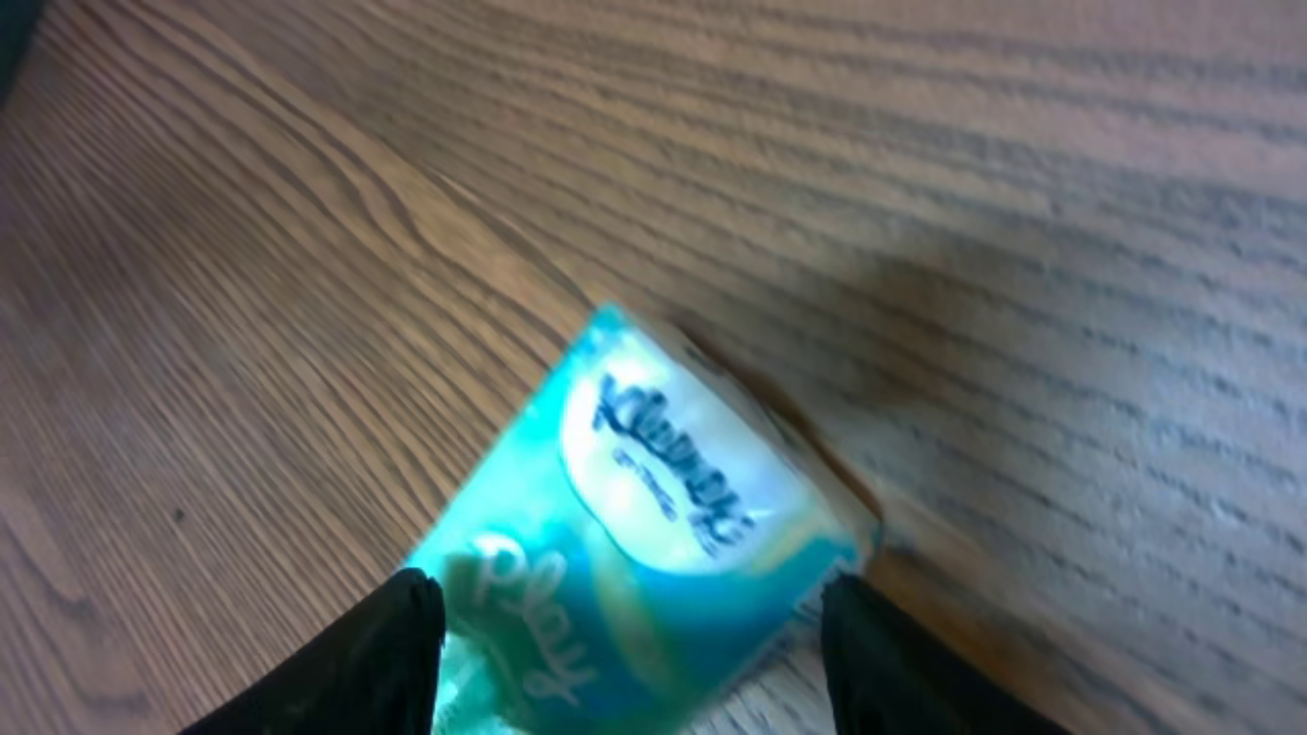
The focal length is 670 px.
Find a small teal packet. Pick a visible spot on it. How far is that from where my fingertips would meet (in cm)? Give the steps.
Where the fingertips would meet: pixel (646, 608), depth ≈ 9.5 cm
Small teal packet: pixel (646, 533), depth ≈ 9.3 cm
Forward = object depth - fingertip depth = 9.3 - 9.5 = -0.2 cm
Right of the fingertips ≈ 0.0 cm
Down from the fingertips ≈ -1.1 cm
Straight-line distance = √(forward² + right² + down²) = √((-0.2)² + 0.0² + (-1.1)²) = 1.1 cm
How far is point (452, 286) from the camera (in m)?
0.148
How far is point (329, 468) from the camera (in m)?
0.159
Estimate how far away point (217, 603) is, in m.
0.172
